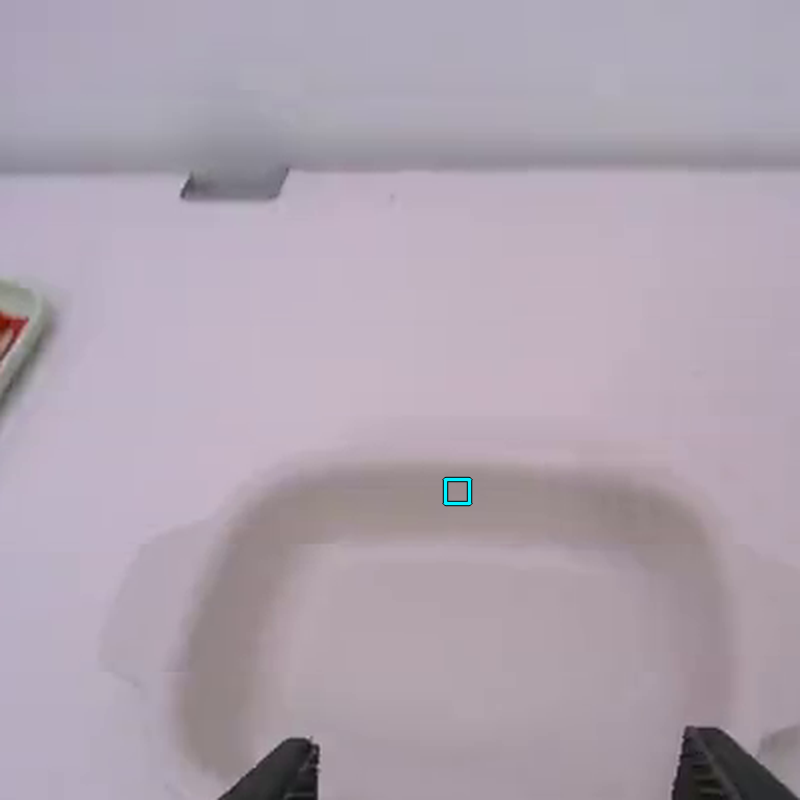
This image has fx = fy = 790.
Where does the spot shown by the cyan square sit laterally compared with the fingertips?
left: 0.018 m
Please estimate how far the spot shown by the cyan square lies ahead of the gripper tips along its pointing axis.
about 0.209 m
